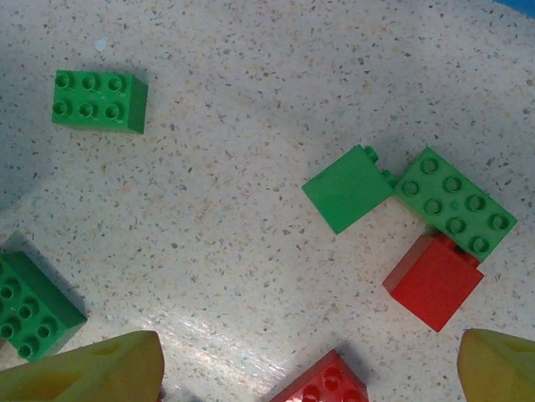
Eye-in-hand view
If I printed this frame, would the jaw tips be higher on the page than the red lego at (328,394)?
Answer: Yes.
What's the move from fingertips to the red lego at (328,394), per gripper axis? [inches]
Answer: 0.5 inches right, 4.4 inches down and 2.8 inches forward.
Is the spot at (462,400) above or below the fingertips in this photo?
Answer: Below.
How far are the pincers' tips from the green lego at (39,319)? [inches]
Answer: ~8.1 inches.
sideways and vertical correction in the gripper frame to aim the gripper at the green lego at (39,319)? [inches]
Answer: 6.3 inches left and 3.2 inches down.
